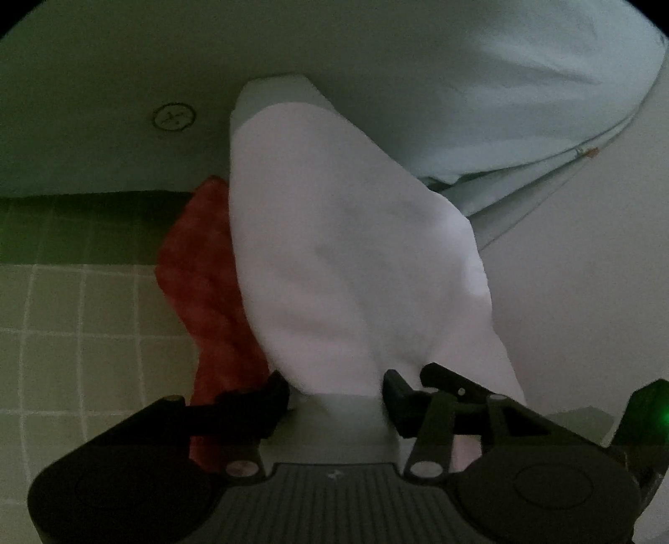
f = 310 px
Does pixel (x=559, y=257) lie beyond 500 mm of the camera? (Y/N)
N

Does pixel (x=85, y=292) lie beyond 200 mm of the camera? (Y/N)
N

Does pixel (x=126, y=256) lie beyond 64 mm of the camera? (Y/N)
Y

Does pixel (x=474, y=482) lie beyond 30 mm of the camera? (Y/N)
Y

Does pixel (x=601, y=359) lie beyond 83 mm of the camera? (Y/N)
Y

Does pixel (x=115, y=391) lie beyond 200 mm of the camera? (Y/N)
N

